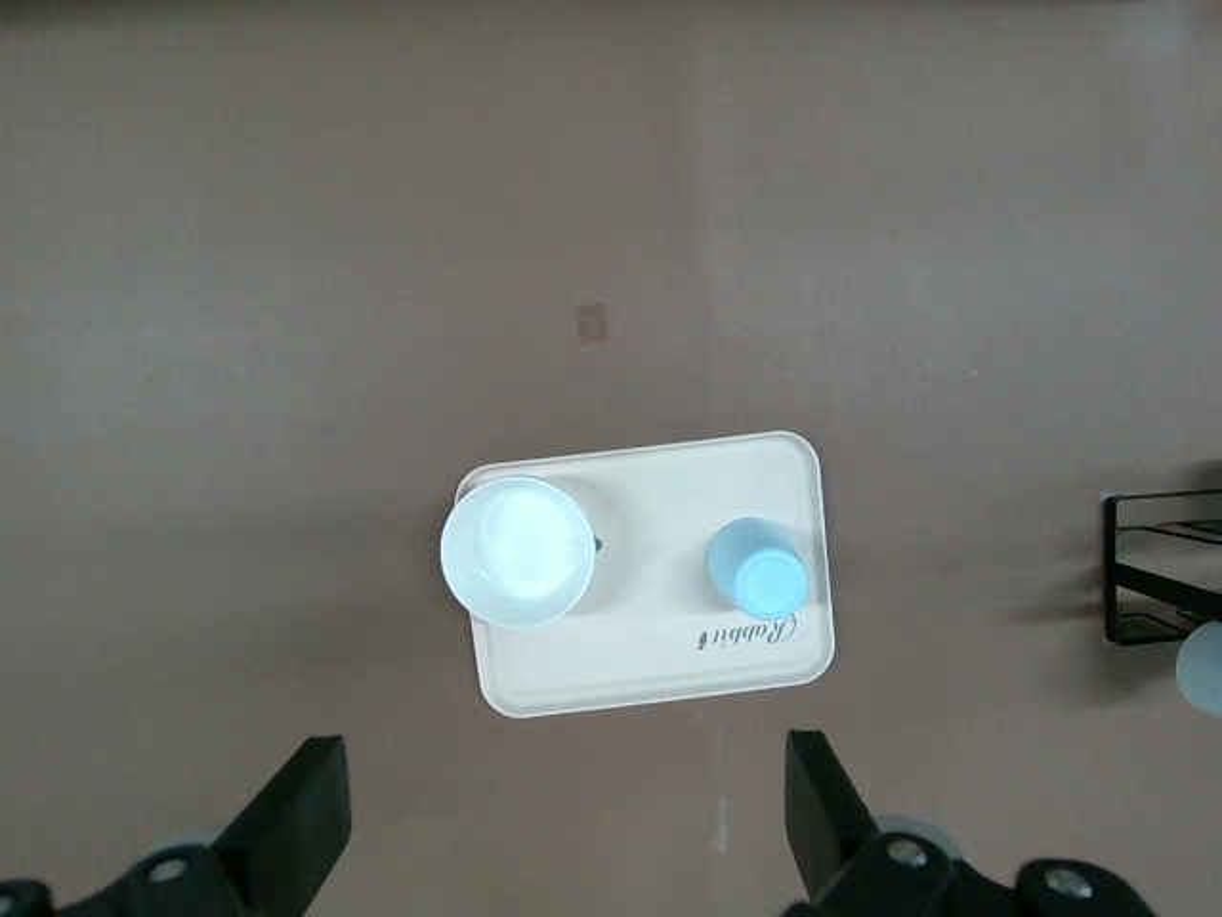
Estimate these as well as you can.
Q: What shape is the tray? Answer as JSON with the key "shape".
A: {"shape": "rounded rectangle"}
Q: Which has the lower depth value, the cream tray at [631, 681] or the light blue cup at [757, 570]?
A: the light blue cup
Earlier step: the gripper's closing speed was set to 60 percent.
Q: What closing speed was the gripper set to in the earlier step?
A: The gripper's closing speed was set to 60 percent.
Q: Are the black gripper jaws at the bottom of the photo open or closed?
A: The gripper jaws are open, with a wide gap between them.
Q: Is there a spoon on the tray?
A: No, there is no spoon on the tray.
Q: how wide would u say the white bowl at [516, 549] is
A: 0.119 metres
